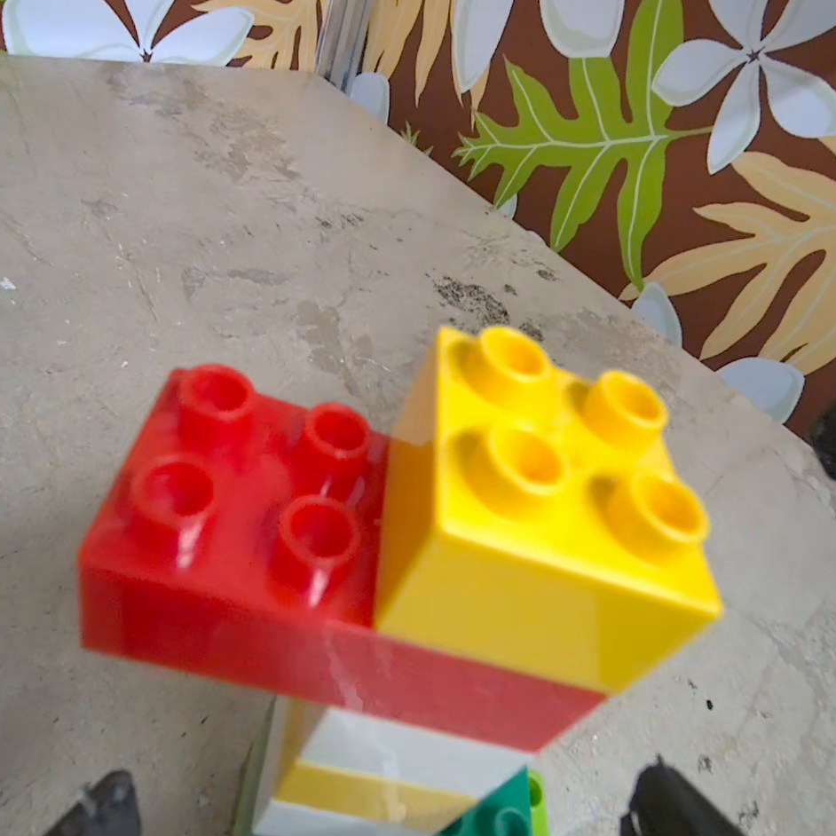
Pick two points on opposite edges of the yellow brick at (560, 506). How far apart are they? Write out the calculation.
True size ~ 3.3 cm
Edge pixels: (518, 670), (593, 383)
Size in the image = sqrt((593 - 518)**2 + (670 - 383)**2) = 297 px
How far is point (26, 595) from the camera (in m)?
0.188
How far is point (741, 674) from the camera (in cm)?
27.6
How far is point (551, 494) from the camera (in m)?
0.056
